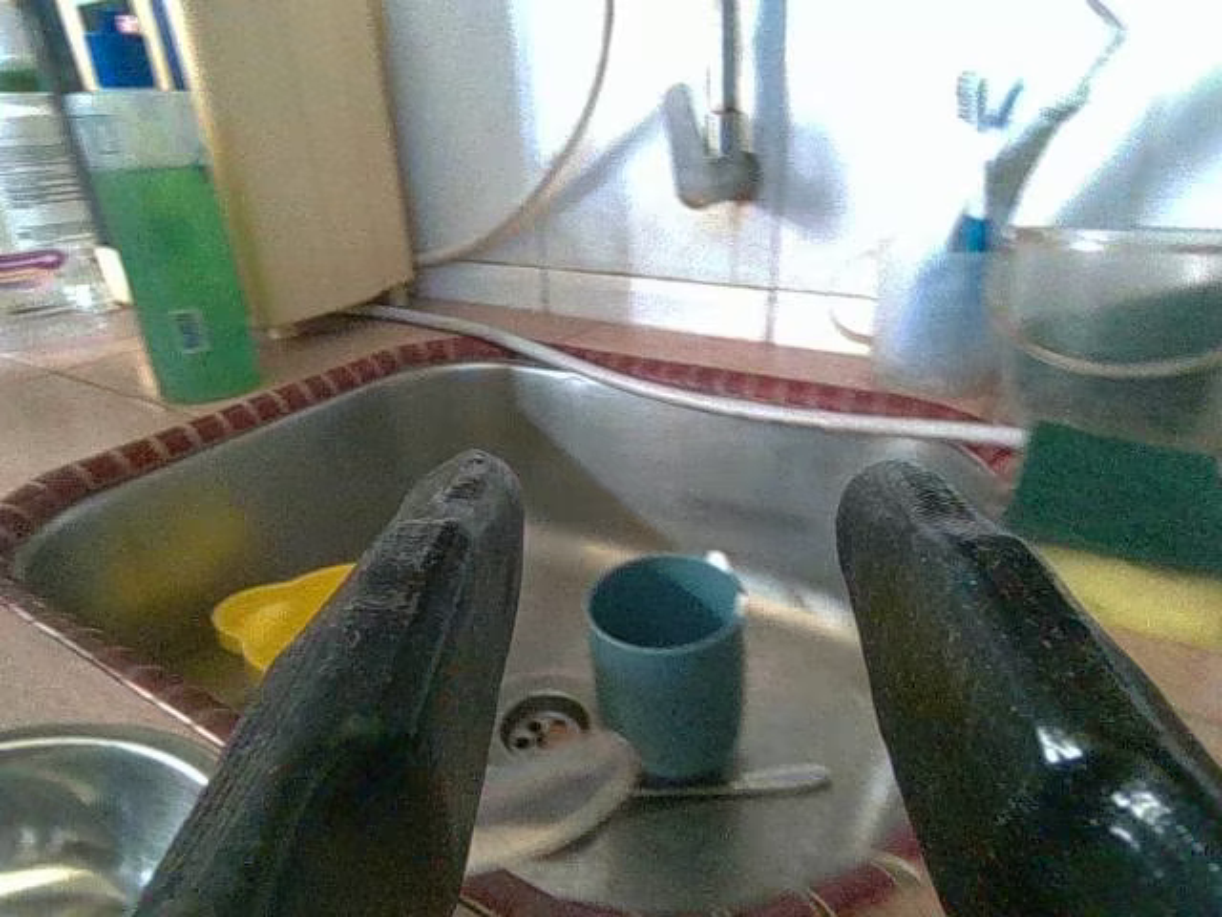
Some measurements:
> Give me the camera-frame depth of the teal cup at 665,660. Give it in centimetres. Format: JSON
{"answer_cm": 34.3}
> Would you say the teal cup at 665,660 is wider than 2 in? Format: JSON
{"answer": true}
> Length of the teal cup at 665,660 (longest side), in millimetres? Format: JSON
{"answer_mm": 115}
